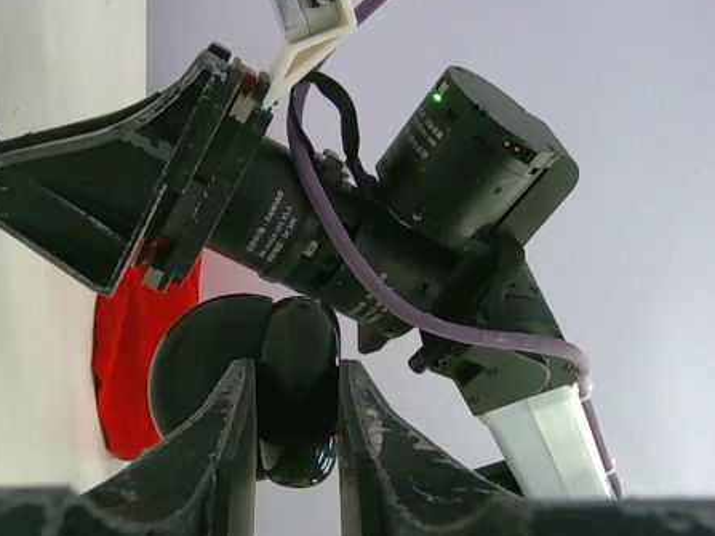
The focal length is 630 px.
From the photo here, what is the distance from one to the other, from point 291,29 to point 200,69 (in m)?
0.036

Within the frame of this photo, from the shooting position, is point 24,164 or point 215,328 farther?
point 24,164

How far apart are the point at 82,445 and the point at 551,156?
1.307 ft

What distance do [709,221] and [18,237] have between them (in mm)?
882

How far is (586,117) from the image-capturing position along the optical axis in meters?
0.824

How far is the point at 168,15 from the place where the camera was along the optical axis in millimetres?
730

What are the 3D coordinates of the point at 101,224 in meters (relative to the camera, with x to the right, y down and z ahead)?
(-0.100, -0.017, 0.238)

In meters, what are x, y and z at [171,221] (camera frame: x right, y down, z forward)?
(-0.073, -0.018, 0.241)

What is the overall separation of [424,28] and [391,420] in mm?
746

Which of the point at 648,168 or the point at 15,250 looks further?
the point at 648,168

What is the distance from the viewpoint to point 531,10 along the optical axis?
789mm

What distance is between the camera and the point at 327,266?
0.886 feet

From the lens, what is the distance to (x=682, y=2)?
81.2cm

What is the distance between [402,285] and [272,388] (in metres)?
0.149

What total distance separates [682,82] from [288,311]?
2.781ft

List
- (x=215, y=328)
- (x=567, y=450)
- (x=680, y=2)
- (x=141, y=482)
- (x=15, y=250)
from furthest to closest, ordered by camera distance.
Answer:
1. (x=680, y=2)
2. (x=567, y=450)
3. (x=15, y=250)
4. (x=215, y=328)
5. (x=141, y=482)

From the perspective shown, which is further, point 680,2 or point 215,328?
point 680,2

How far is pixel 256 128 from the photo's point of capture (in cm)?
23.2

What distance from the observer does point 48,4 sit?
358 millimetres

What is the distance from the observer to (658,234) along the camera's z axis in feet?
2.852

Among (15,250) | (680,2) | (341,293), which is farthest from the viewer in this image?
(680,2)

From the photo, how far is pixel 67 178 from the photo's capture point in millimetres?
231

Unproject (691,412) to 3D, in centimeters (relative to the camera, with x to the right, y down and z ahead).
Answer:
(48.3, 21.0, 93.2)
